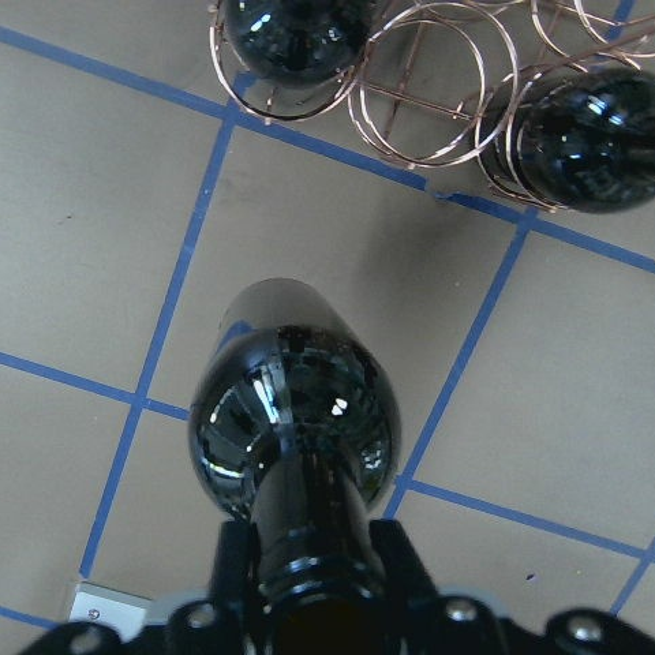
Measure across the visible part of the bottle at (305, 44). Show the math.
Actual size: about 6.2 cm
Endpoints: (232, 44), (363, 44)
Size in the image = 363 - 232 = 131 px
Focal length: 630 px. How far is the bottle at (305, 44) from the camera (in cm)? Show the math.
Depth = focal length * actual size / size in the image = 630 * 6.2 / 131 = 29.8 cm
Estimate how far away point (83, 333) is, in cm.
51.0
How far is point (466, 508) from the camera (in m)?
0.556
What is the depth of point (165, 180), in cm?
47.4
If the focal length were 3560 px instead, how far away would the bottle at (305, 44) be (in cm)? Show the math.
Depth = focal length * actual size / size in the image = 3560 * 6.2 / 131 = 168.5 cm
